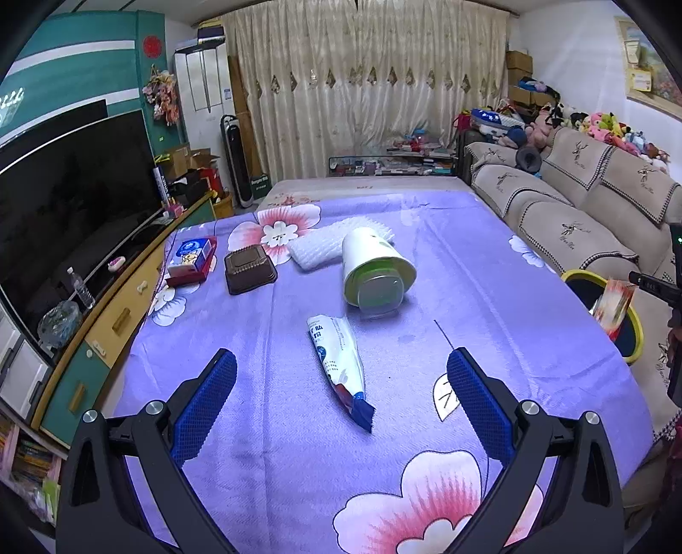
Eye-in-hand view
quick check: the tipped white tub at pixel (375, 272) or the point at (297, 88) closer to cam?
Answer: tipped white tub at pixel (375, 272)
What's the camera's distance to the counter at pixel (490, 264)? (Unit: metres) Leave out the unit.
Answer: 0.33
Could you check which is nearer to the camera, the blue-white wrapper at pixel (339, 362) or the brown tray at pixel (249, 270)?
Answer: blue-white wrapper
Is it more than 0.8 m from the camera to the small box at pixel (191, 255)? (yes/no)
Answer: No
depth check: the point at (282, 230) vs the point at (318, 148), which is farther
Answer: point at (318, 148)
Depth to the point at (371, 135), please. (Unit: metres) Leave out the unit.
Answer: 2.48
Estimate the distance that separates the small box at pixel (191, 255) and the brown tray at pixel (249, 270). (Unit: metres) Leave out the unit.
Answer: 0.12
